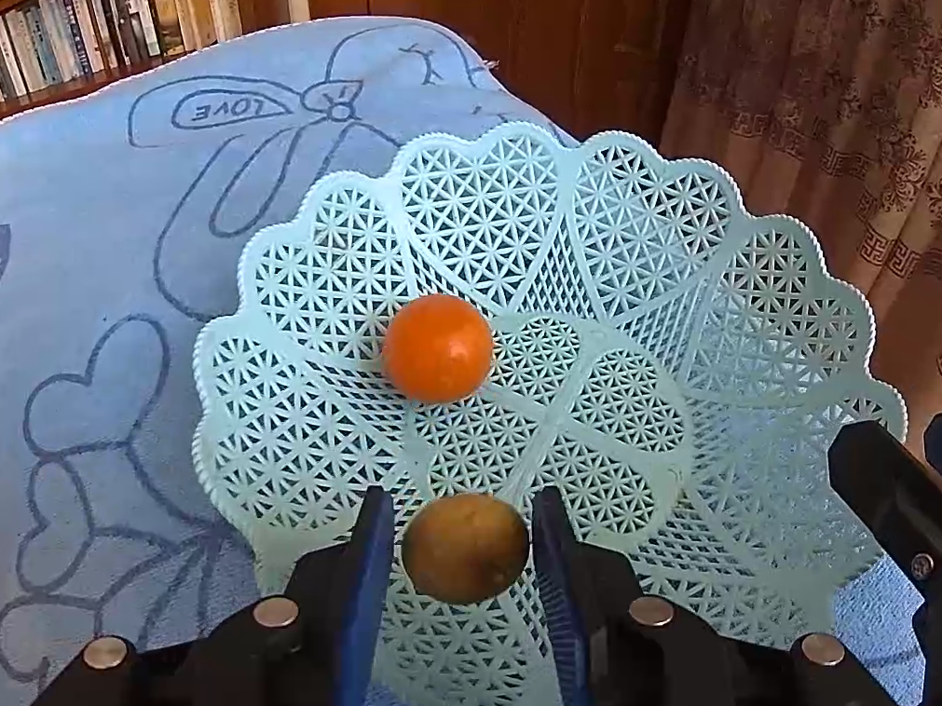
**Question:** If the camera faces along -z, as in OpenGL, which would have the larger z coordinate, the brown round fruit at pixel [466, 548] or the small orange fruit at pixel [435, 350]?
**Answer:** the brown round fruit

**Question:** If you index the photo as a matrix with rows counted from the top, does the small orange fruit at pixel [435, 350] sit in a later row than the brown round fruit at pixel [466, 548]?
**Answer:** no

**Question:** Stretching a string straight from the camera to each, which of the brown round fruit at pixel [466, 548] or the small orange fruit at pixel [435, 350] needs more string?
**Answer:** the small orange fruit

